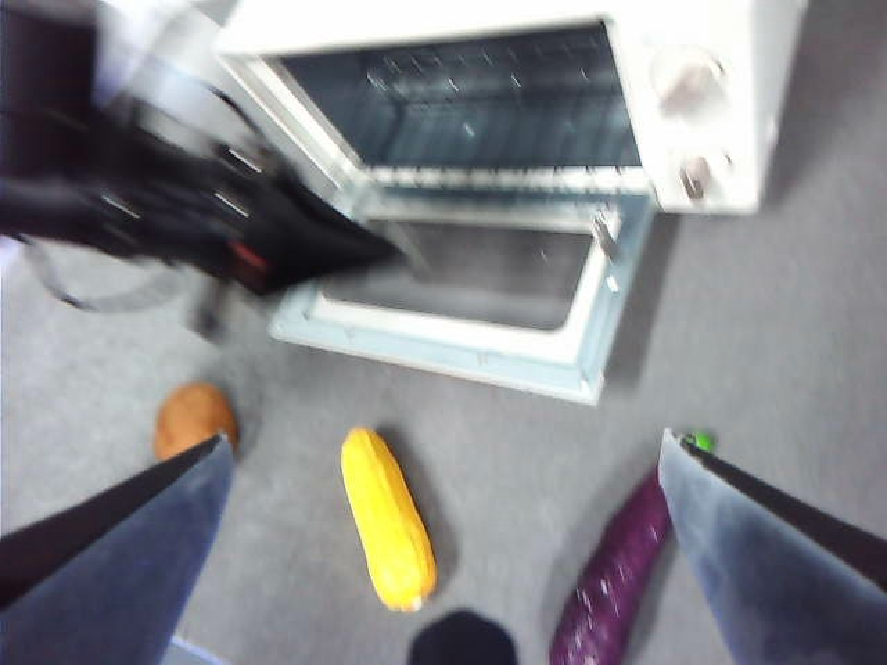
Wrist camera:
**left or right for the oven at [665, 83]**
right

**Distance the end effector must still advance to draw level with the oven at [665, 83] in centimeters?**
24.9 cm

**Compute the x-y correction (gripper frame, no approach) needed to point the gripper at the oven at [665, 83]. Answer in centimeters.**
right: 11.5 cm / up: 7.4 cm

